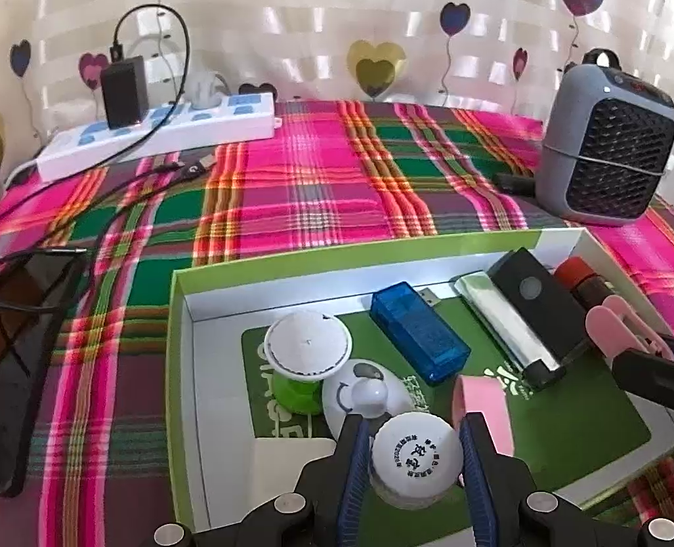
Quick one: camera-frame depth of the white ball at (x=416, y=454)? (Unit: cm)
Close to 10.3 centimeters.

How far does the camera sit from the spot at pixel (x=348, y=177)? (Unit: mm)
About 317 millimeters.

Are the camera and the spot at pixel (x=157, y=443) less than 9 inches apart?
Yes.

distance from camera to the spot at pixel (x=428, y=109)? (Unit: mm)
458 millimeters, roughly.

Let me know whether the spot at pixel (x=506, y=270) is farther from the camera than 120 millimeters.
Yes.

